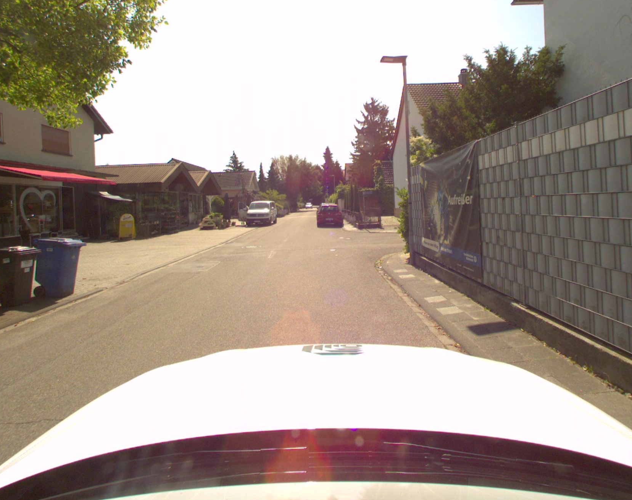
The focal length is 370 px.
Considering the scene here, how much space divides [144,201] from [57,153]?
5853 millimetres

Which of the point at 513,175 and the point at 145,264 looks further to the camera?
the point at 145,264

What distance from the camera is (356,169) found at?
208ft

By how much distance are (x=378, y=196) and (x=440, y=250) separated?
3015cm

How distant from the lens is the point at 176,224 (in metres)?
28.4

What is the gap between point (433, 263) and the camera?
7422mm

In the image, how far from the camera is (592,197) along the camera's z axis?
3010 mm

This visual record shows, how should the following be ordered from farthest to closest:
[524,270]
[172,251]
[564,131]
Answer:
[172,251], [524,270], [564,131]

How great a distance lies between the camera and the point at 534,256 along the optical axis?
3963 mm

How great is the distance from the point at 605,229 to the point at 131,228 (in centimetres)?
2096

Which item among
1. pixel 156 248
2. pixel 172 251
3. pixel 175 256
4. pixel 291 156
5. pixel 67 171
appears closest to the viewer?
pixel 175 256

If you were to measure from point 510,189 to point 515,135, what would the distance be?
0.63m

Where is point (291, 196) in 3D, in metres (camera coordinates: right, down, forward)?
(-4.75, -10.28, 70.41)

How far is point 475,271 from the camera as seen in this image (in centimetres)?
553

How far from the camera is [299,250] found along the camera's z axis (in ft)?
41.0

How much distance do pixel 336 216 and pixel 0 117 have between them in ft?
57.4

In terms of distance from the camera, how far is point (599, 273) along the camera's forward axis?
10.0 ft

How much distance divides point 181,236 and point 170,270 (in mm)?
12151

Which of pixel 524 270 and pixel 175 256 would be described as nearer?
pixel 524 270

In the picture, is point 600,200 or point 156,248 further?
point 156,248

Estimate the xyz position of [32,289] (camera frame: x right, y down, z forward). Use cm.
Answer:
(-495, 64, 678)

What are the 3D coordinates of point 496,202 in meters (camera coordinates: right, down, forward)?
(2.34, -0.61, 4.69)

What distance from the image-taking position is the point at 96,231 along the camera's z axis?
21.7 meters
